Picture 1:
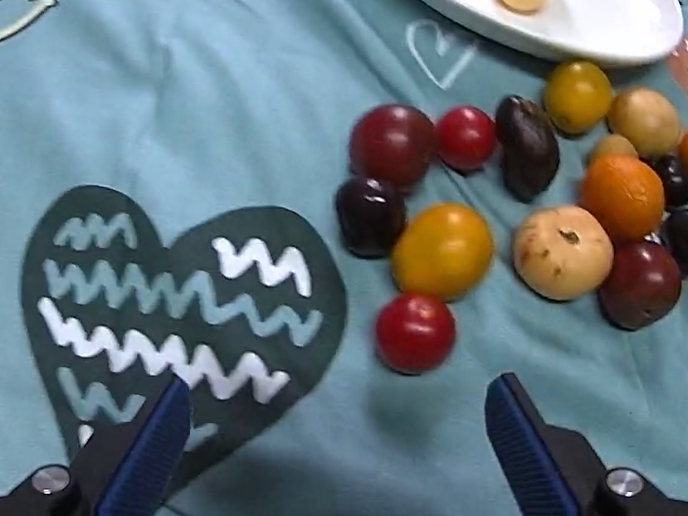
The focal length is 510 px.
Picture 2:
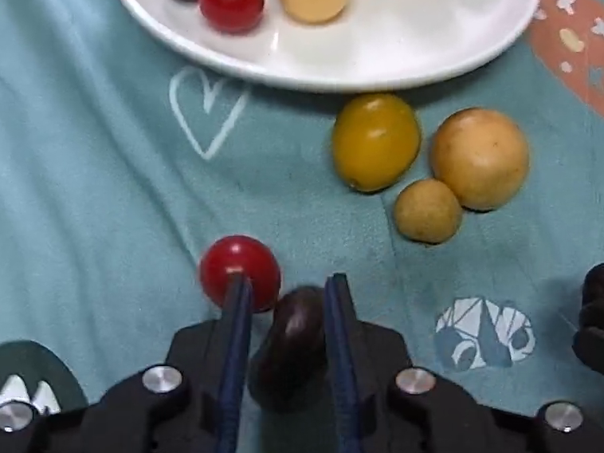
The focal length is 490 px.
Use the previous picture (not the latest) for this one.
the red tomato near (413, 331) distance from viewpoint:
17.8 centimeters
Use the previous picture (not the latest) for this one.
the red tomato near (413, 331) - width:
3.0 centimeters
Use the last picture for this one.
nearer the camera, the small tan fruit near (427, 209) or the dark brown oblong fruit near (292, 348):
the dark brown oblong fruit
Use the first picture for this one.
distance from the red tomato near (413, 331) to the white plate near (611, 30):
27.7 centimeters
